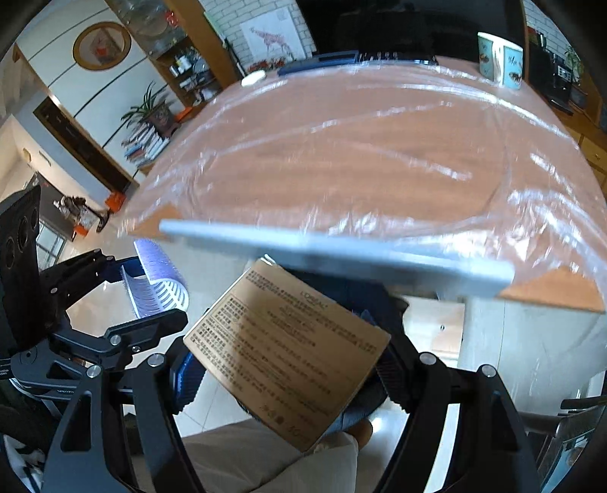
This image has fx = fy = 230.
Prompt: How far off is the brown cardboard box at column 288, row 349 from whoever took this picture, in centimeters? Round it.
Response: 6 cm

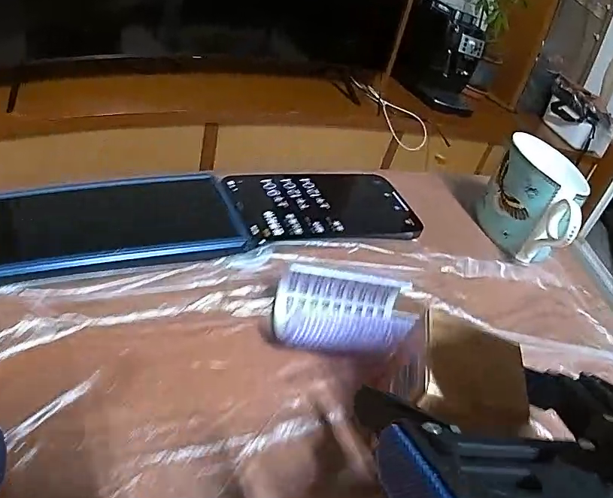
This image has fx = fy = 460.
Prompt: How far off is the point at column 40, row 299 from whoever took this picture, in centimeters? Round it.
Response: 21 cm

